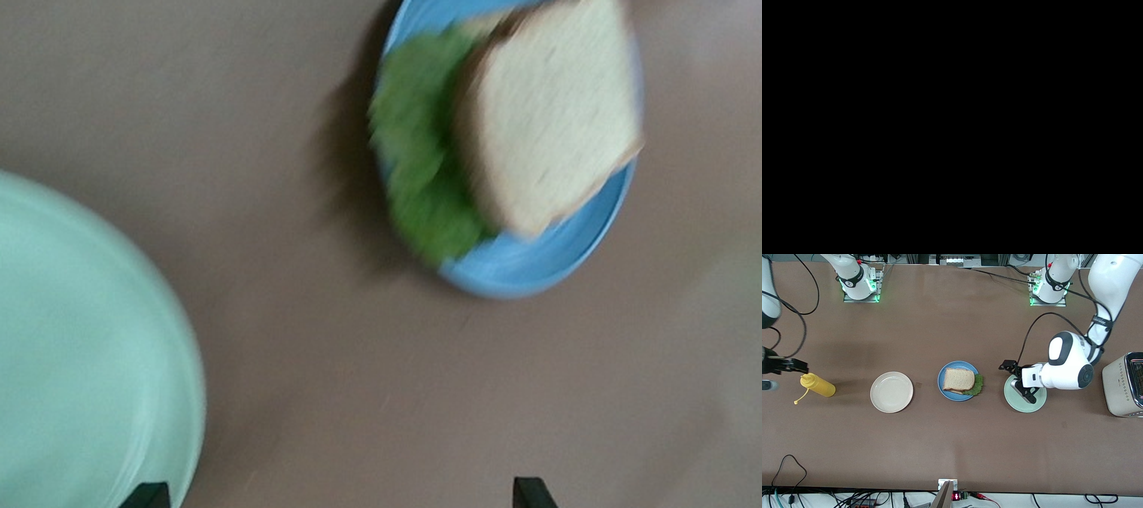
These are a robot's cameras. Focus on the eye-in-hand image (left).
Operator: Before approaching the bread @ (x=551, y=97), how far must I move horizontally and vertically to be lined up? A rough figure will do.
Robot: It needs 91 mm to the right and 137 mm up.
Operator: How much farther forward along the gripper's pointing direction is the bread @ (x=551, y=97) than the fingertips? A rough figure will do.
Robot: Approximately 123 mm.
